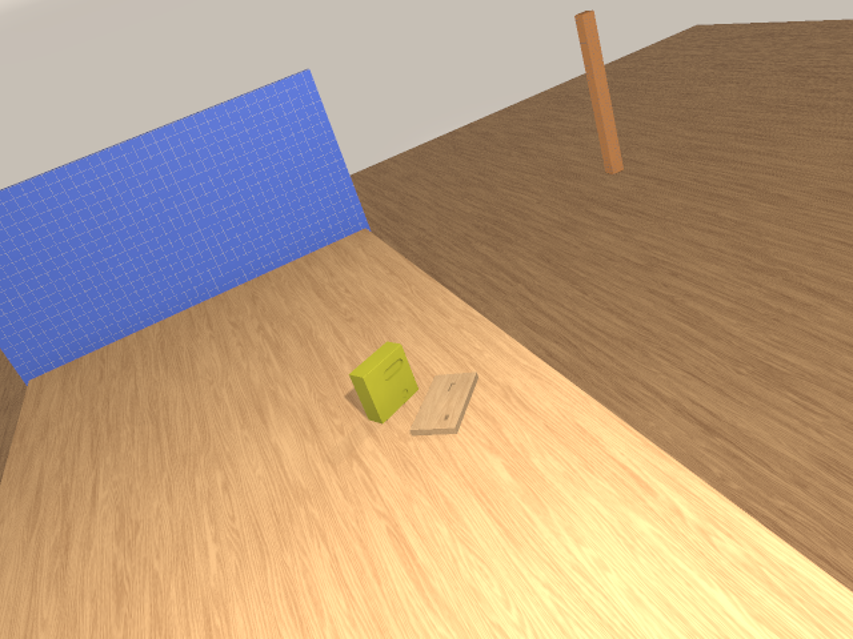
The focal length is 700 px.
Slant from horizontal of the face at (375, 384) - 90°
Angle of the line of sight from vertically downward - 63°
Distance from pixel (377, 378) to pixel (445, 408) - 119 mm
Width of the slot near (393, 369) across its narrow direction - 20 mm
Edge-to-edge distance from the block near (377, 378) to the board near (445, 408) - 27 mm
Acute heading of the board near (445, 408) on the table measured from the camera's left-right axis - 72°
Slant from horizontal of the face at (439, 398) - 0°
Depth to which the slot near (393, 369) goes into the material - 6 mm
